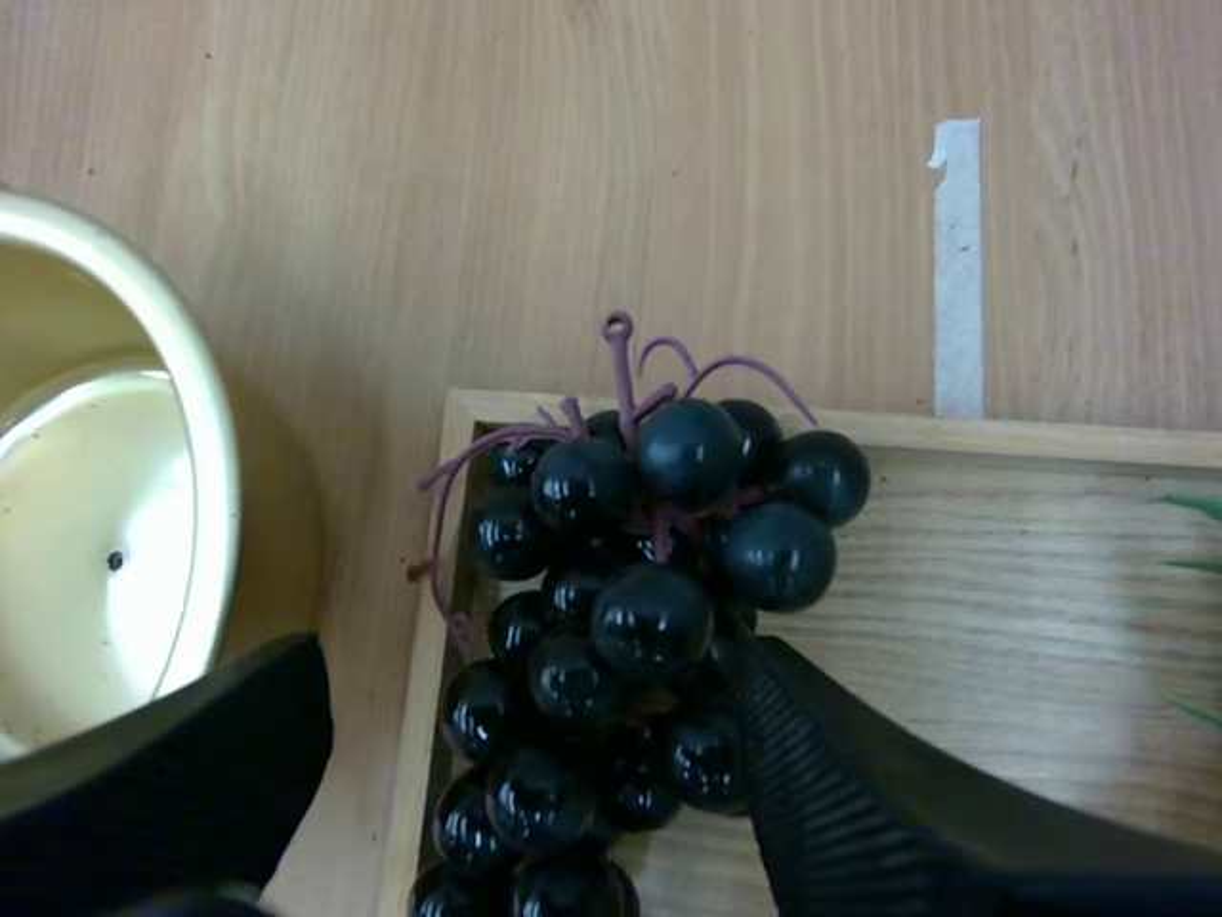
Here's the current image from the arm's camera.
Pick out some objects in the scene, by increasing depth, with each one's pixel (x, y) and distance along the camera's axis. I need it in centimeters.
1. black grape bunch: [657, 530]; 14.6 cm
2. wooden tray: [1005, 593]; 17.4 cm
3. white tape strip: [959, 255]; 19.9 cm
4. gold bowl: [159, 524]; 21.8 cm

